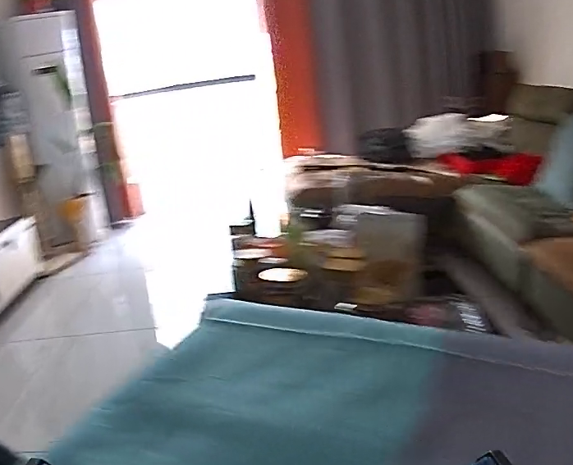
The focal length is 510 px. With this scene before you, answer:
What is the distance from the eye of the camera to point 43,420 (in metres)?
1.737

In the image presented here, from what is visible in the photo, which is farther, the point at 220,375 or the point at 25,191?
the point at 25,191

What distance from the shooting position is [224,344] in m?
0.420

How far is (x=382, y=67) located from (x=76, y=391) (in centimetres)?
384.1

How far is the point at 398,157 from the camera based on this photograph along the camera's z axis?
3.494 m

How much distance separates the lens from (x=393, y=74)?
4.527 metres

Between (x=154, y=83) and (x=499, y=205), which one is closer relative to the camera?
(x=499, y=205)

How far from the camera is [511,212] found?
82.05 inches

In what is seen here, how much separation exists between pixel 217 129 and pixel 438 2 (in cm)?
247.4

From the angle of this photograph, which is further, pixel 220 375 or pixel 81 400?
pixel 81 400

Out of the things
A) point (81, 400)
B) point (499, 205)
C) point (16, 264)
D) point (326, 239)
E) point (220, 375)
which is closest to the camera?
point (220, 375)

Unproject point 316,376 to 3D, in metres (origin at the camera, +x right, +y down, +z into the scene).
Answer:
(0.023, 0.106, 0.362)

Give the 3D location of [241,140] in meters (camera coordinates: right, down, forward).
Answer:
(-0.414, -0.878, 4.739)

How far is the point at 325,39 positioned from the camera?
4.398 meters

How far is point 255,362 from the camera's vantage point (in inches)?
15.33

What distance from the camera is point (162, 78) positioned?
4.499m

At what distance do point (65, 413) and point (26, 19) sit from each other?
3.269m

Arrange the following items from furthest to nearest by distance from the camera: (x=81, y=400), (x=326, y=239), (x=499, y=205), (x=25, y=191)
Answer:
(x=25, y=191), (x=499, y=205), (x=81, y=400), (x=326, y=239)

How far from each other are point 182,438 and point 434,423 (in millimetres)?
166

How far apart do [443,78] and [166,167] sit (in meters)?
2.788

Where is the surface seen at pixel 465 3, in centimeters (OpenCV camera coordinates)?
(173.1, -230.5, 439.4)

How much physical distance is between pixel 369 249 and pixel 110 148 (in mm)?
3644

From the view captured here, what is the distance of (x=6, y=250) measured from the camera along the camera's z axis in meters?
2.874
